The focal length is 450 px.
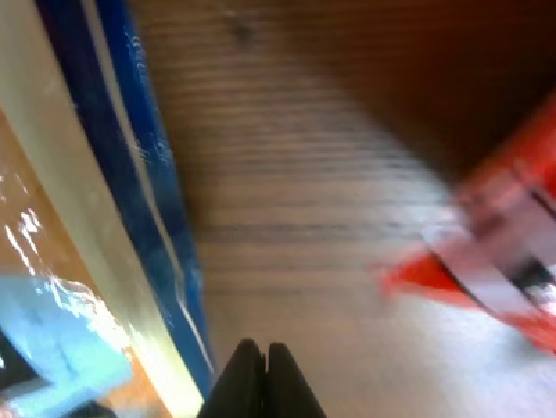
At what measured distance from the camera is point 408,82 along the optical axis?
0.087m

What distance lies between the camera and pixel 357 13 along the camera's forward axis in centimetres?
7.9

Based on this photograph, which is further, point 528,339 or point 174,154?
point 528,339

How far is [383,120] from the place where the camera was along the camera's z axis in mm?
92

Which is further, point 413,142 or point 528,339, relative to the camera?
point 528,339

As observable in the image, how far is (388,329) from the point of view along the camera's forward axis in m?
0.133

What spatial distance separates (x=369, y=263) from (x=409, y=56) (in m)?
0.053

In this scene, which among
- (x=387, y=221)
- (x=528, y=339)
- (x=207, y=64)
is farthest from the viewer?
(x=528, y=339)

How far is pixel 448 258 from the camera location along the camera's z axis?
0.231 ft

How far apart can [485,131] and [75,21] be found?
0.263 ft

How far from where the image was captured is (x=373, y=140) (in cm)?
9.4

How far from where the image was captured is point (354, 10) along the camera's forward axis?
79 mm

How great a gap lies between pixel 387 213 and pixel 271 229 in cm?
2.8

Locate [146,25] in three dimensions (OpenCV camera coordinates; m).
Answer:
(-0.024, -0.033, 0.080)

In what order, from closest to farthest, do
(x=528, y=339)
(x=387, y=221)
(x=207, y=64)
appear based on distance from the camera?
(x=207, y=64) < (x=387, y=221) < (x=528, y=339)

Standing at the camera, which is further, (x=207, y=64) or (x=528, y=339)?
(x=528, y=339)

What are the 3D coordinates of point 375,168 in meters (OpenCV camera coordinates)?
(0.021, -0.009, 0.099)

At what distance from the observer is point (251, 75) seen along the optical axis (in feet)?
0.280

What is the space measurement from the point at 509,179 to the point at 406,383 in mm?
104

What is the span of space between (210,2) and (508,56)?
0.181ft

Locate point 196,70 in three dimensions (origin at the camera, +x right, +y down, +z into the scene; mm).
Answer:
(-16, -26, 85)

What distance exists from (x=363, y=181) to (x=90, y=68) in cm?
6.0

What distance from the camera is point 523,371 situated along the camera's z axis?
0.146 metres
